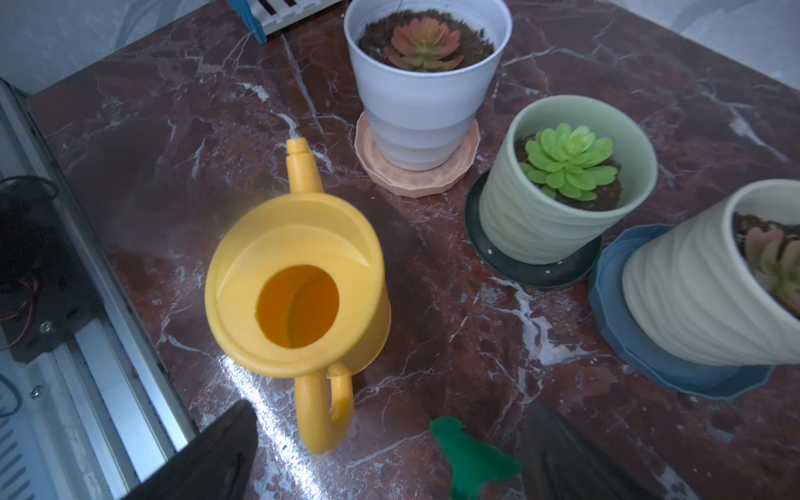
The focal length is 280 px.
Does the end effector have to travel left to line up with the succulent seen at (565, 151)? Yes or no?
No
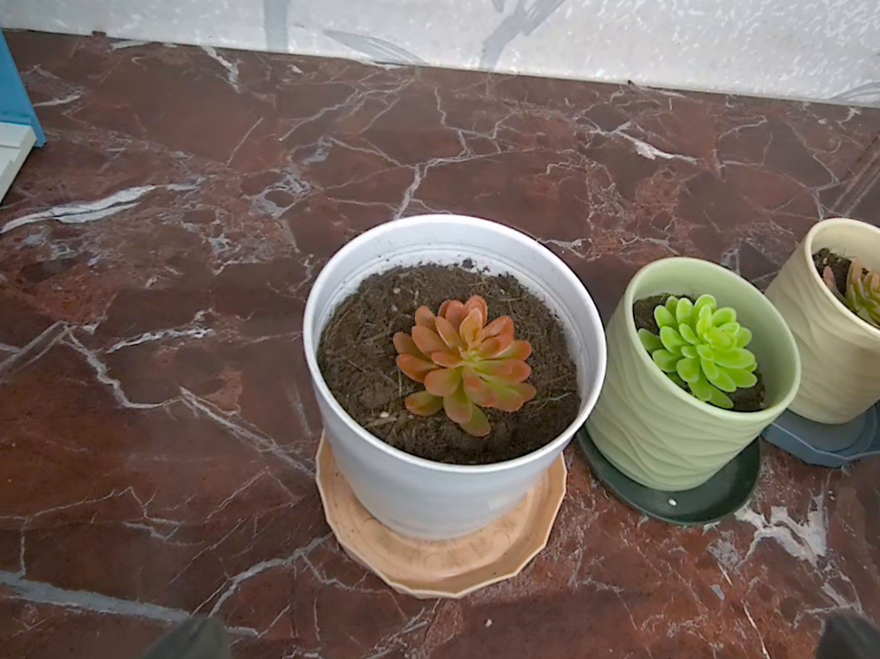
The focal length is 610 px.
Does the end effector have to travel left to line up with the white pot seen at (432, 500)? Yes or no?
Yes
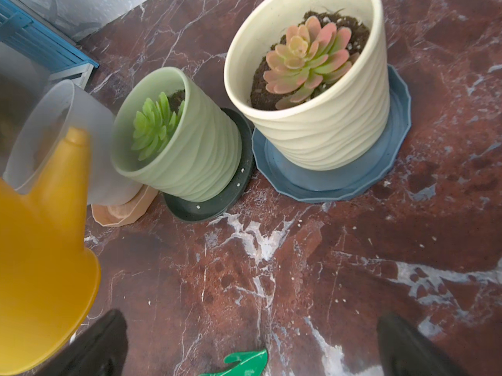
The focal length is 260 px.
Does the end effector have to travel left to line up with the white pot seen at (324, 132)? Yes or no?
No
